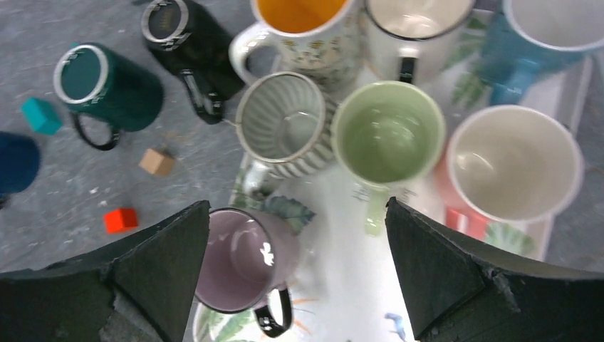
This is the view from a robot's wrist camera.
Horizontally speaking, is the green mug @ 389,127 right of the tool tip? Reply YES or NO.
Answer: YES.
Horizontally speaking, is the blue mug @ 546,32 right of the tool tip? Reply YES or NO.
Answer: YES.
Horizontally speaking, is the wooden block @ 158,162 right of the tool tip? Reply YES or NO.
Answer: NO.
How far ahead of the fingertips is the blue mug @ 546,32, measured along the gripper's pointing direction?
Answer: Roughly 14.7 centimeters.
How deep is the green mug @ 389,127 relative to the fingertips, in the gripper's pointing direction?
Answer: Roughly 16.3 centimeters.
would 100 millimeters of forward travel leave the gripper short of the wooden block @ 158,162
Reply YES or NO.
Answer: YES.
